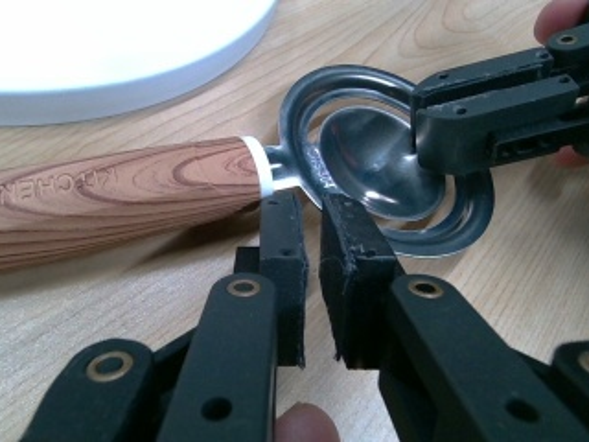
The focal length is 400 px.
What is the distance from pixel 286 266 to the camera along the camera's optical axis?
0.214 feet

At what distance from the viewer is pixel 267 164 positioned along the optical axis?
0.09 m

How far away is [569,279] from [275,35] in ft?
0.46

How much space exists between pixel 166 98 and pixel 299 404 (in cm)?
9.4

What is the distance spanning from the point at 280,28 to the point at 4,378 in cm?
14.4

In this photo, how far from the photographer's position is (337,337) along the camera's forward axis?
0.241 ft

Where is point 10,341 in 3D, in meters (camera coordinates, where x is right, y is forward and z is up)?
(-0.059, 0.079, -0.025)

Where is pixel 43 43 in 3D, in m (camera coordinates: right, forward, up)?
(-0.068, 0.103, 0.048)

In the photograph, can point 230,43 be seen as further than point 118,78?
Yes

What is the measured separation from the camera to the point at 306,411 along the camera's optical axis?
0.09 m

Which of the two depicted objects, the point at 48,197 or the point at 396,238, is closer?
the point at 48,197

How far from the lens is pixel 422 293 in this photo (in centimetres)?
5.7

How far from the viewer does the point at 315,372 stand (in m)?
0.10

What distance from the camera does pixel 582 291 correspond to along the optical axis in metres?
0.15

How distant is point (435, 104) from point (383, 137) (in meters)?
0.02

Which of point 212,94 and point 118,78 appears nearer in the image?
point 118,78

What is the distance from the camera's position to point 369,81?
13.8cm
